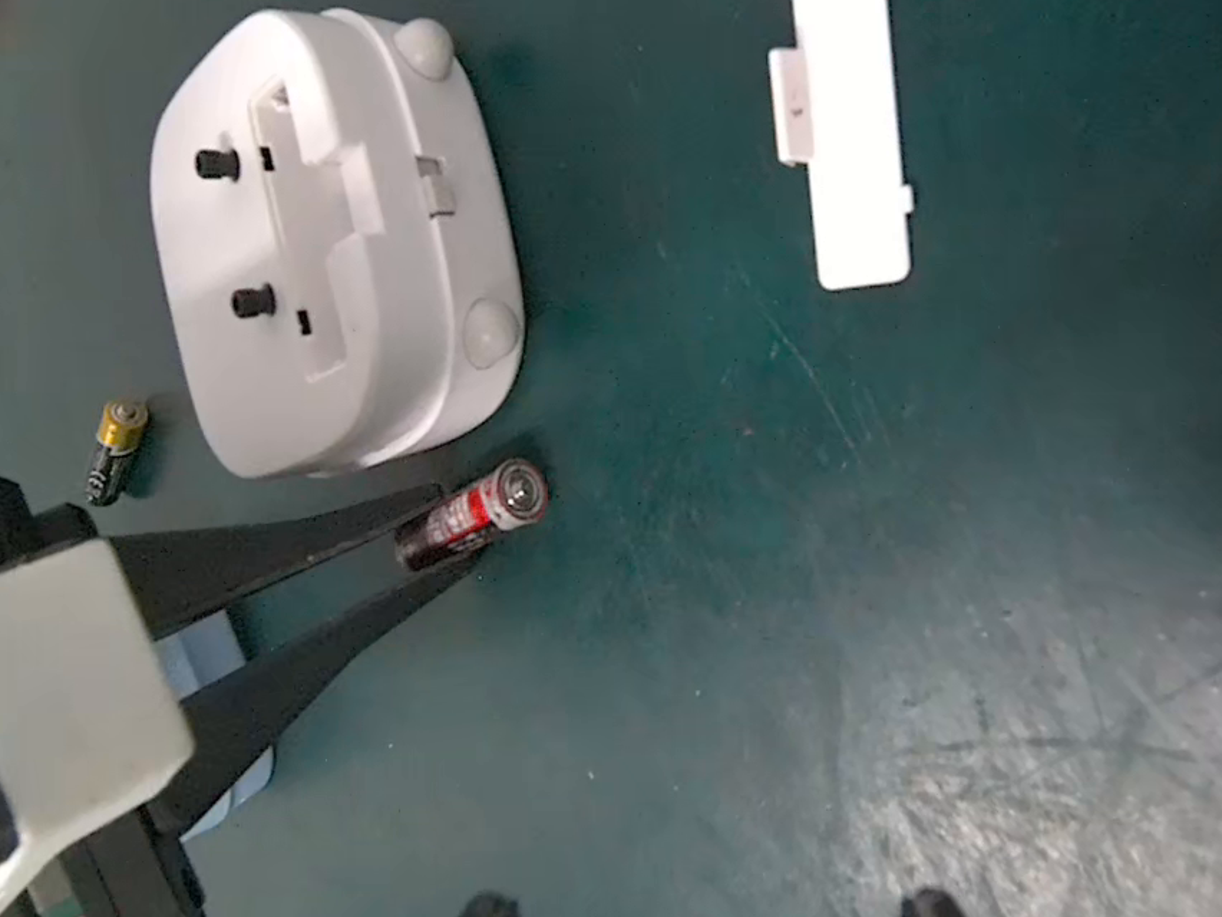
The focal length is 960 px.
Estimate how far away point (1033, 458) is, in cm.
14.9
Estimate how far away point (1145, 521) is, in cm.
14.0
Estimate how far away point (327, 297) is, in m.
0.19
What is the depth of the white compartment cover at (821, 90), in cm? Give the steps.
Real size ≈ 2.1 cm
Endpoints: (772, 95), (896, 84)
Apparent size = √((896 - 772)² + (95 - 84)²) = 124 px
Depth = focal length × real size / apparent size = 960 × 2.1 / 124 = 16.3 cm
